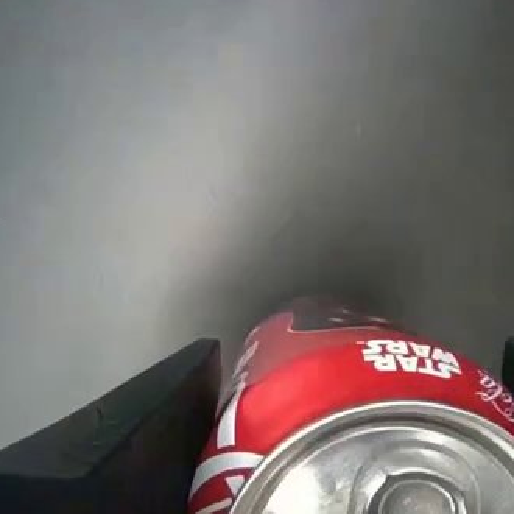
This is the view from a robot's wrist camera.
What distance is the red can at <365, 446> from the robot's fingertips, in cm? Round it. about 4 centimeters
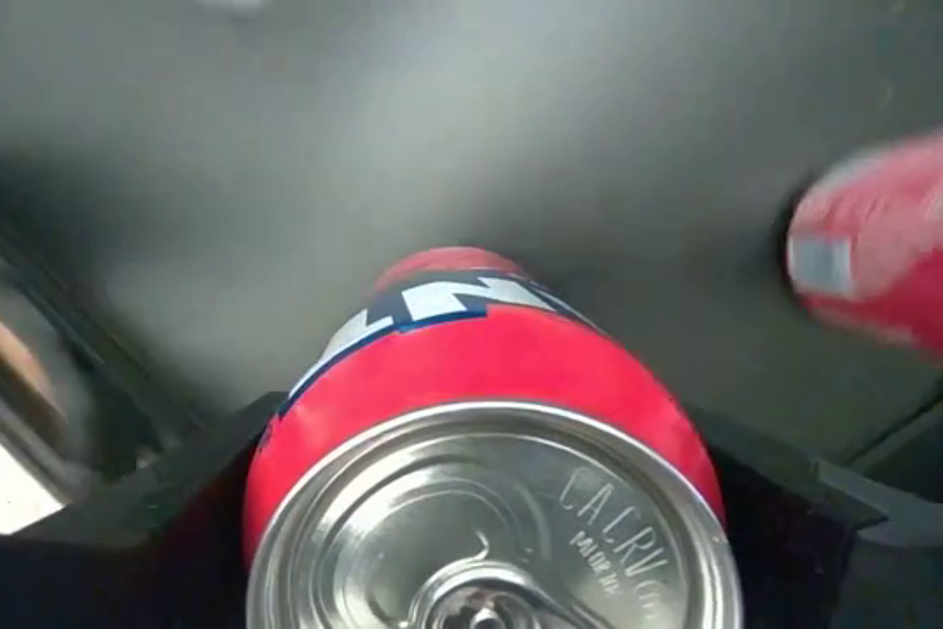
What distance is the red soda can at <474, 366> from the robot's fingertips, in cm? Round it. about 4 centimeters
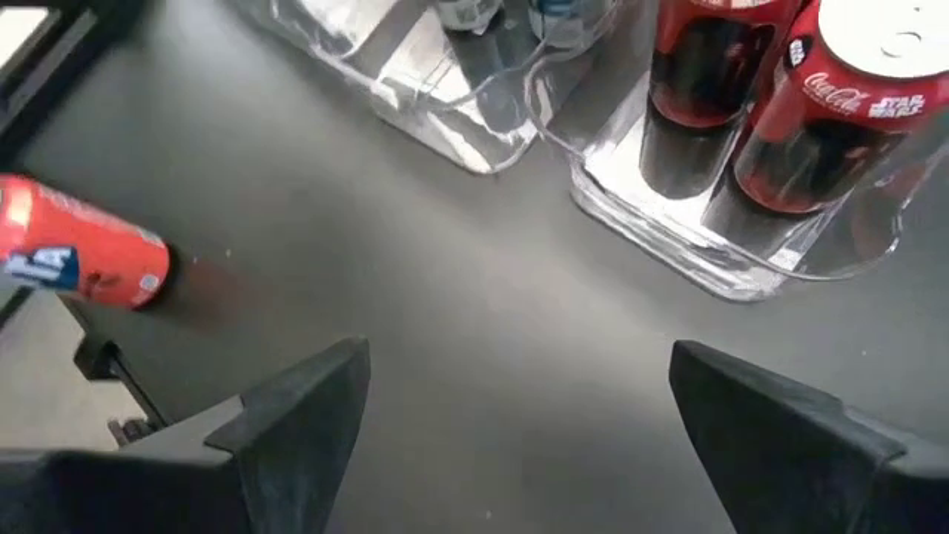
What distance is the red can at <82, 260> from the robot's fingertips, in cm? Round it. about 35 centimeters
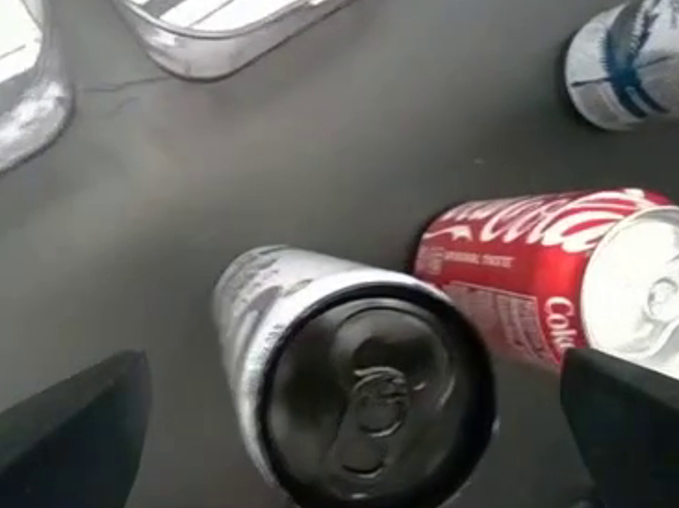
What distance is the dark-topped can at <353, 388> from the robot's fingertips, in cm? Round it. about 2 centimeters
